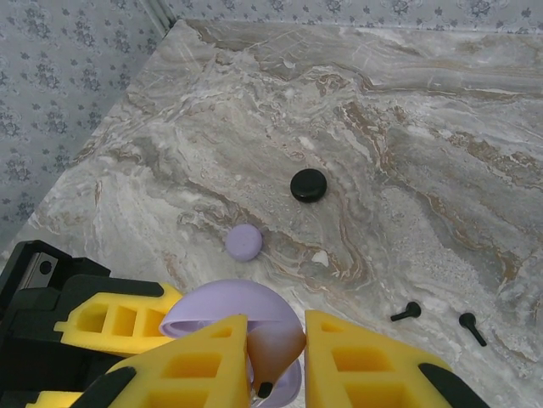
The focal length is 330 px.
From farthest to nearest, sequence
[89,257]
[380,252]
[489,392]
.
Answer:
[89,257] > [380,252] > [489,392]

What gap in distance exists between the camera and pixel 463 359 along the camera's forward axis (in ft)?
1.054

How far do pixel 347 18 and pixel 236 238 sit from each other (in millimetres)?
450

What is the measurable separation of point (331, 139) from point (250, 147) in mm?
125

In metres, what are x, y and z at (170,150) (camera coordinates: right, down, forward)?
(-0.175, -0.090, 0.568)

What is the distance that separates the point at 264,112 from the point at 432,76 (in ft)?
0.853

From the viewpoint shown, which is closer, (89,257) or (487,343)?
(487,343)

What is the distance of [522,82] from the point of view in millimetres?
438

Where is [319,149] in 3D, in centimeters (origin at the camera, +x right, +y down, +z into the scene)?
(6.7, -7.9, 48.3)

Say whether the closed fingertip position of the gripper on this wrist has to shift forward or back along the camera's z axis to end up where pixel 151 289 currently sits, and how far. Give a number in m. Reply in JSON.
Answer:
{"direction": "forward", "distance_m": 0.034}

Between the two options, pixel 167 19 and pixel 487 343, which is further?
pixel 167 19

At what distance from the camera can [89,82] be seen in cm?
68.9

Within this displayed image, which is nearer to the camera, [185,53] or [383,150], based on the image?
[383,150]

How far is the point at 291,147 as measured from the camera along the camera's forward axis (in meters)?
0.498

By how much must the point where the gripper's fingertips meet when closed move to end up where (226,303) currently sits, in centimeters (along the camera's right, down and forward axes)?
(-1.5, -0.6, 0.4)

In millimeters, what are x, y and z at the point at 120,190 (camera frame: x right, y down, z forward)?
(-258, -22, 559)

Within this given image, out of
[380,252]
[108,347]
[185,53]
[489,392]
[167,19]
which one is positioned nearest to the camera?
[108,347]

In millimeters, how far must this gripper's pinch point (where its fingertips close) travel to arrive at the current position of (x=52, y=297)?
94

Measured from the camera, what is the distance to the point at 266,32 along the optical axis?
0.644m

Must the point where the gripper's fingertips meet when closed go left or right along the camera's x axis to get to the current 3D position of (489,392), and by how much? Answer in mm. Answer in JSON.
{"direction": "right", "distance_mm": 200}

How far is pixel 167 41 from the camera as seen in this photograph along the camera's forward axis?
2.393 feet

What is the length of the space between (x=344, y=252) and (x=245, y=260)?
0.127 m

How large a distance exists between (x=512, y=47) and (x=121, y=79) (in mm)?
748

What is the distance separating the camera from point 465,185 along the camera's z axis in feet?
1.306

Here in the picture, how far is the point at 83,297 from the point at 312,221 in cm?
33.2

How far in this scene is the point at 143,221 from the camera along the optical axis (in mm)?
514

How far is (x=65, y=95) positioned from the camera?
2.153 ft
